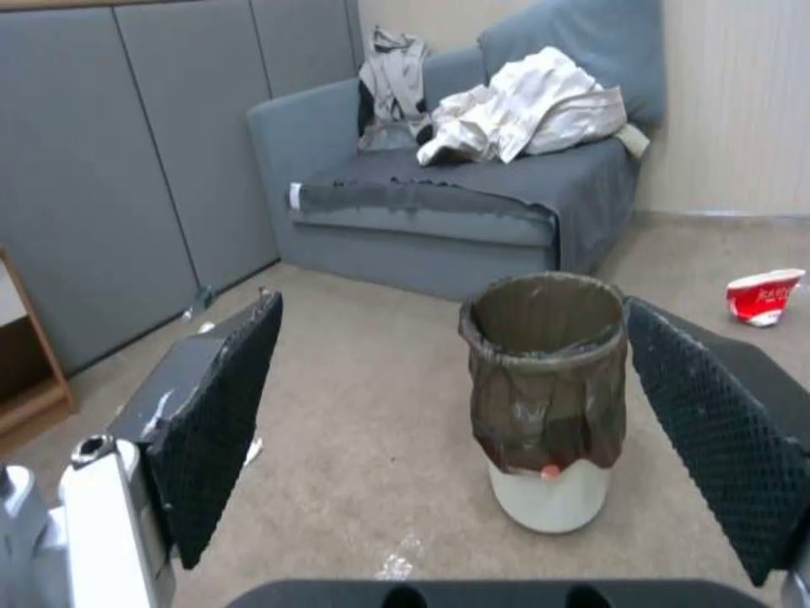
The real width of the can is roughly 22.0cm.
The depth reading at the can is 55.5cm.
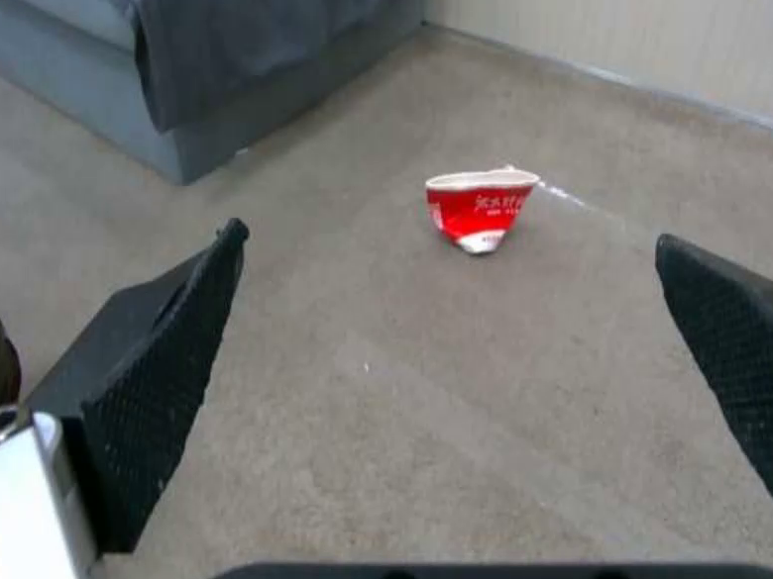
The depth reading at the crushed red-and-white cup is 68.0cm.
